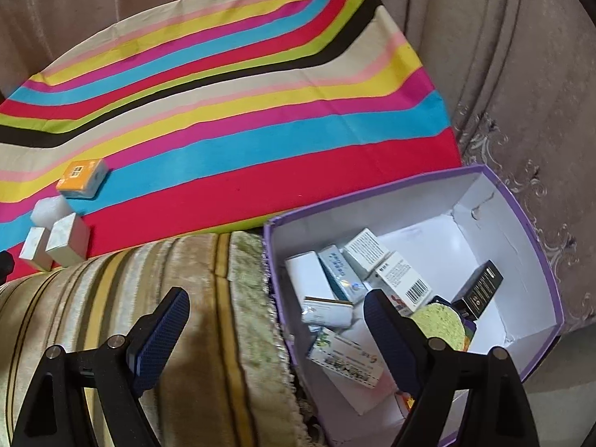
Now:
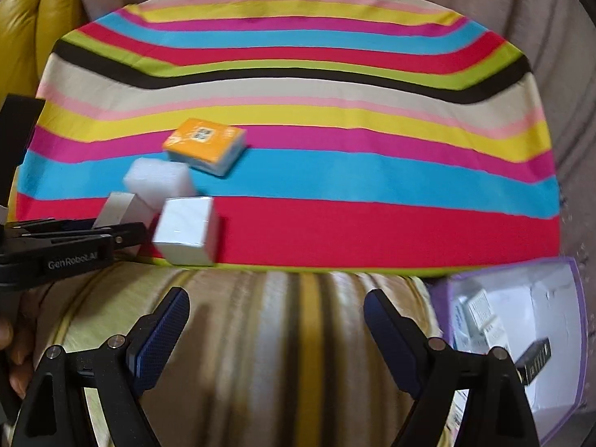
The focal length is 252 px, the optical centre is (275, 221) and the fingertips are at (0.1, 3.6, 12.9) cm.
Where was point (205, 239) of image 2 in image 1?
[70, 241]
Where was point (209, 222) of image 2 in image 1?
[73, 231]
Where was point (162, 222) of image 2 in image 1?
[49, 240]
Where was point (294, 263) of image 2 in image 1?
[131, 245]
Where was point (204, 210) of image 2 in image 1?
[71, 222]
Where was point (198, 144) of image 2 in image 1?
[73, 179]
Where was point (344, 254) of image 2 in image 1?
[166, 228]
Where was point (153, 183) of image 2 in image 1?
[43, 214]
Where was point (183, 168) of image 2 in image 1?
[60, 199]
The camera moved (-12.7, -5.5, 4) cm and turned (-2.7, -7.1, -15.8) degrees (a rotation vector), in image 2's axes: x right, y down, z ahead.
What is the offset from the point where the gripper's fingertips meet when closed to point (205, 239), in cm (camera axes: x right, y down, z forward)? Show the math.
Match in image 1: (70, 241)
Lens distortion: too large to triangulate
Depth ≈ 17.3 cm
Right of the camera = (x - centre x) · depth / focal length = (205 - 275) · 17.3 / 252 = -4.8 cm
Down from the camera = (y - centre y) · depth / focal length = (239 - 221) · 17.3 / 252 = 1.2 cm
From the fingertips = (right, down, depth) - fingertips = (-4.8, 1.2, 17.3) - (0.1, 3.6, 12.9) = (-4.9, -2.4, 4.4) cm
If I closed now, would that point be between the fingertips? no
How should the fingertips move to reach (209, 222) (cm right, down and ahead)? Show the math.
Match in image 1: (73, 231)
Lens distortion: too large to triangulate
Depth ≈ 18.2 cm
Right of the camera = (x - centre x) · depth / focal length = (209 - 275) · 18.2 / 252 = -4.8 cm
Down from the camera = (y - centre y) · depth / focal length = (222 - 221) · 18.2 / 252 = 0.1 cm
From the fingertips = (right, down, depth) - fingertips = (-4.8, 0.1, 18.2) - (0.1, 3.6, 12.9) = (-4.9, -3.5, 5.3) cm
If I closed now, would that point be between the fingertips? no
